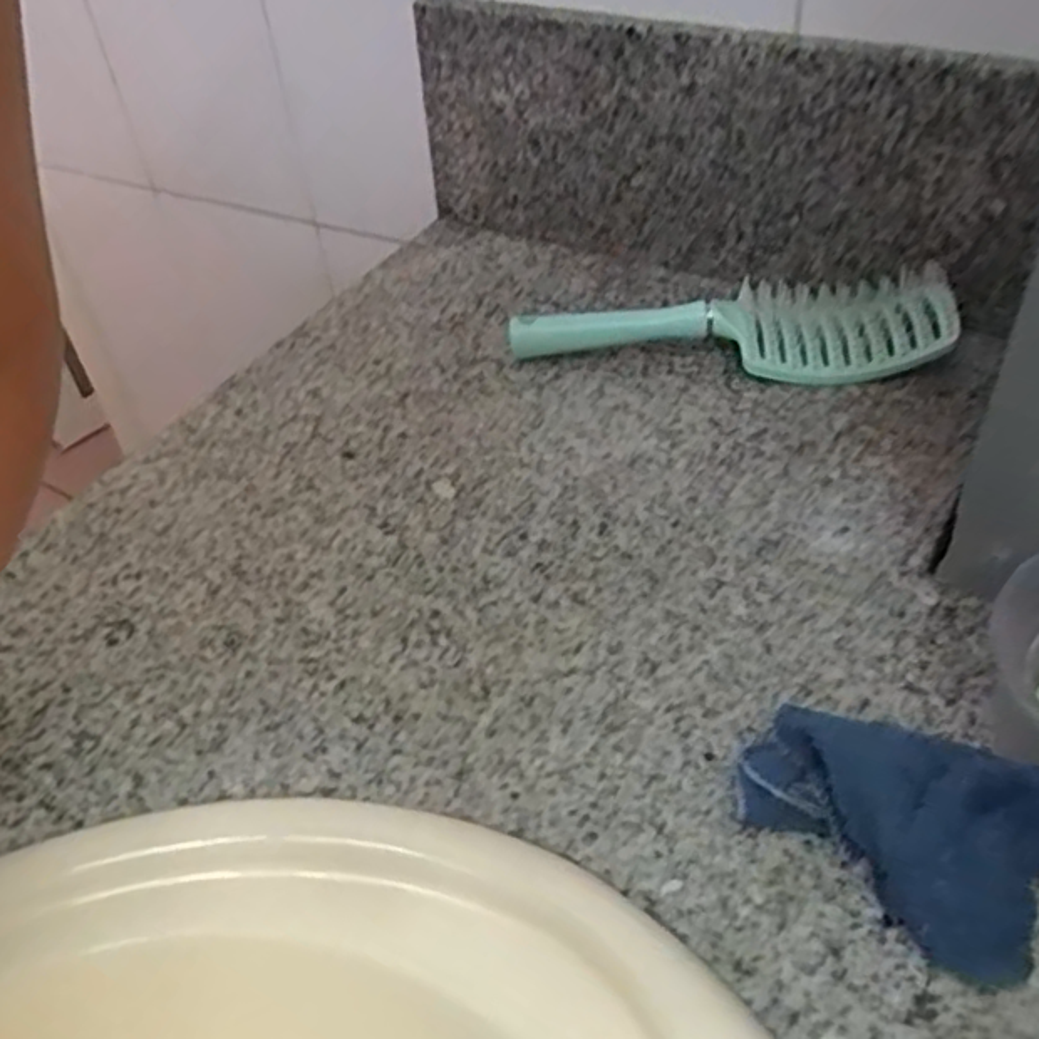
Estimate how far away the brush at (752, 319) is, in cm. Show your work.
Opposite edges: (511, 353), (959, 319)
Actual span across the line of sight ≈ 27.5 cm
Apparent span = sqrt((959 - 511)^2 + (353 - 319)^2) = 449 px
Focal length ≈ 940 px
Distance = focal length * actual span / apparent span = 940 * 27.5 / 449 = 57.6 cm
